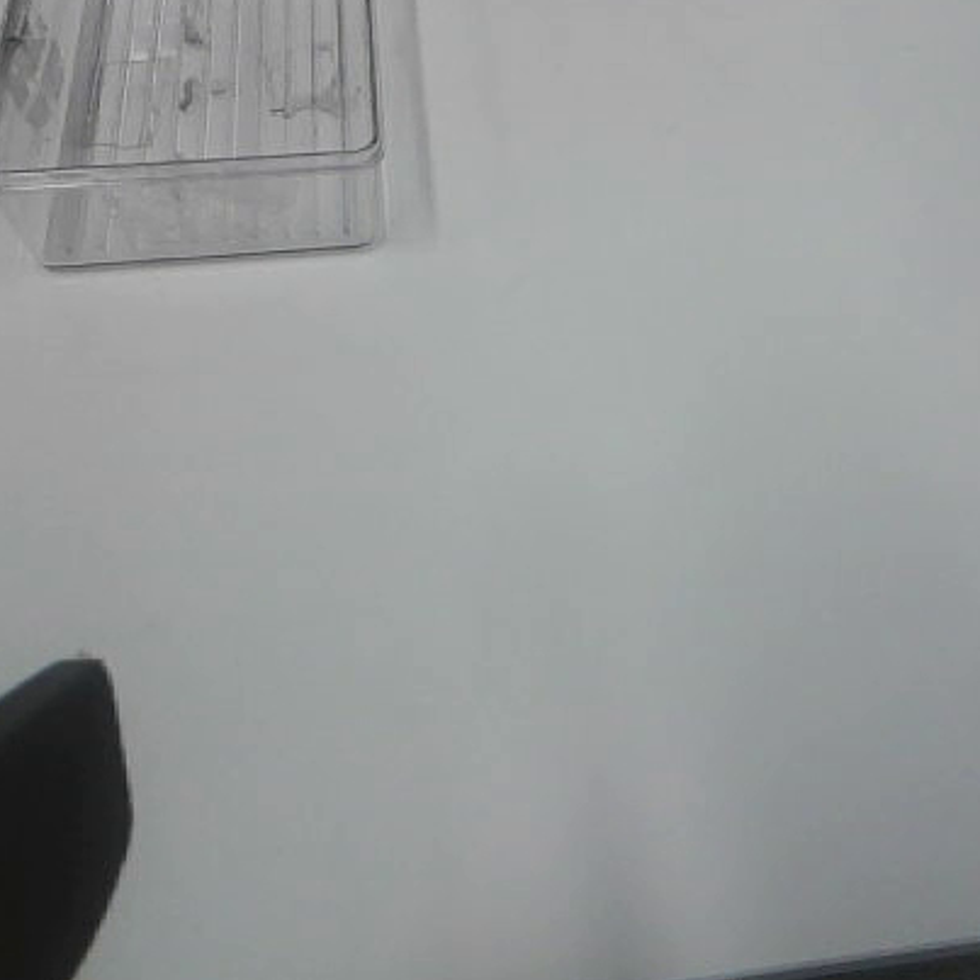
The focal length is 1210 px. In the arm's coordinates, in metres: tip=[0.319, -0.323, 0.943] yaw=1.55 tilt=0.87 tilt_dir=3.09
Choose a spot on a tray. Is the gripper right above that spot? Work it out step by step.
Tray: at (193, 64)
Where the gripper would land: (517, 951)
Offset right in the image ~ -0.136 m
Offset up in the image ~ 0.338 m
Image right, in the arm's axes = (cos(yaw), sin(yaw)) = (cos(1.55), sin(1.55)) = (0.021, 1.000)
Image up, in the arm's axes = (-sin(yaw), cos(yaw)) = (-1.000, 0.021)
Move = offset right * image right + offset up * image up = -0.136 * (0.021, 1.000) + 0.338 * (-1.000, 0.021) = (-0.341, -0.129) m
New position = tip + move = (0.319, -0.323) + (-0.341, -0.129) = (-0.022, -0.452) m
Length of the move = sqrt((-0.341)**2 + (-0.129)**2) = 0.365 m
Lined up (within 0.02 m)? 0.365 >= 0.02, so no
